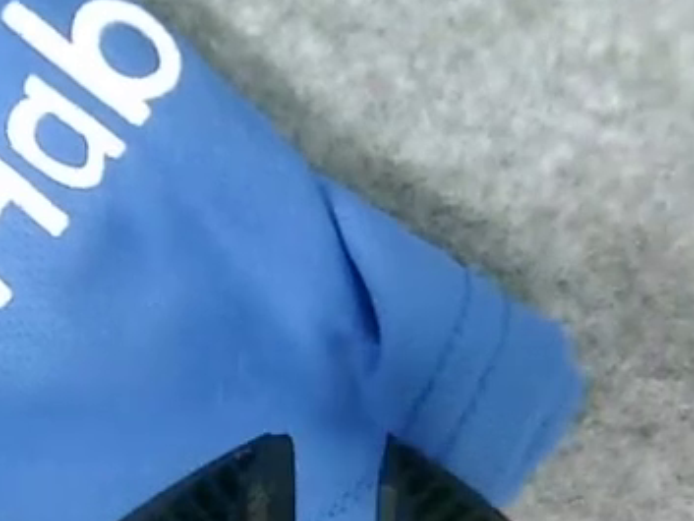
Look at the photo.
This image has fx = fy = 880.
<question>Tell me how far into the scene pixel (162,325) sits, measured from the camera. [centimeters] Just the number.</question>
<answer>12.4</answer>
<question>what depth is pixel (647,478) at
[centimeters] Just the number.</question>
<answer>13.9</answer>
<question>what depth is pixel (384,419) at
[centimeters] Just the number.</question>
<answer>12.8</answer>
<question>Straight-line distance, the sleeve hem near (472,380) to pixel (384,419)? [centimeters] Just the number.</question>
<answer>1.4</answer>
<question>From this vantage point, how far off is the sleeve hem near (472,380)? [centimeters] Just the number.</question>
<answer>12.4</answer>
